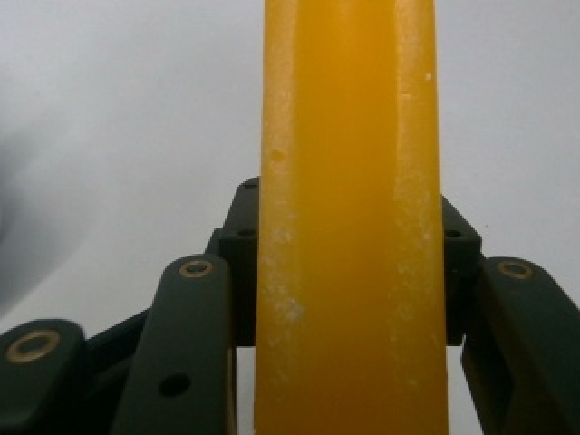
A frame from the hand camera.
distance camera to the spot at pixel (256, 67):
21.8 centimetres
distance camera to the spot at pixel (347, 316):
7.1 centimetres
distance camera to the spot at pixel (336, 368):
7.0 centimetres
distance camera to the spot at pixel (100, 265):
19.4 centimetres
